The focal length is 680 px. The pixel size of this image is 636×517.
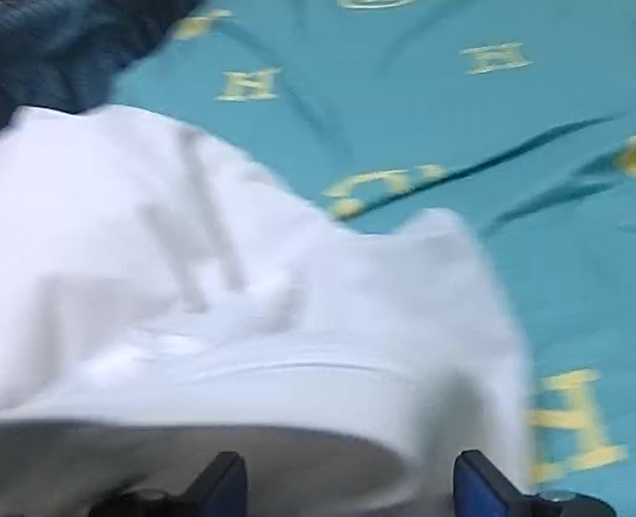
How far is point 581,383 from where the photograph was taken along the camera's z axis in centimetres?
24.9

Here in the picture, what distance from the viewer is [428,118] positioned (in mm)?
435

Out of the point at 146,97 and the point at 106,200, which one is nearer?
the point at 106,200

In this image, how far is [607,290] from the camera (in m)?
0.285

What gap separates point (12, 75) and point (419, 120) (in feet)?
2.500

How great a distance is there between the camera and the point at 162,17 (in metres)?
1.022

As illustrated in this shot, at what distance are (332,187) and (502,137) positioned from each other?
0.109 metres

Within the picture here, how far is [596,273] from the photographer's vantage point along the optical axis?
29.5 cm

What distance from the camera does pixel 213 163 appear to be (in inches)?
13.09

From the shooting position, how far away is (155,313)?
24.5 centimetres

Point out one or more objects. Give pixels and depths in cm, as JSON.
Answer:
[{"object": "white garment", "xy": [156, 305], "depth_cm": 24.6}]

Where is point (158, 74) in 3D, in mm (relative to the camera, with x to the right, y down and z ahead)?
(-142, -164, 583)

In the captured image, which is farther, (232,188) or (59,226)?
(232,188)

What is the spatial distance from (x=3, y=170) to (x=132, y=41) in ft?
2.440

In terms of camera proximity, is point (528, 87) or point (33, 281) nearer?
point (33, 281)

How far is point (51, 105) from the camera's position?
97.9 cm

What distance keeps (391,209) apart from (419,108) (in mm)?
120

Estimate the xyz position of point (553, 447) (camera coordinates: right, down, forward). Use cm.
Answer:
(8.4, 6.7, 22.7)
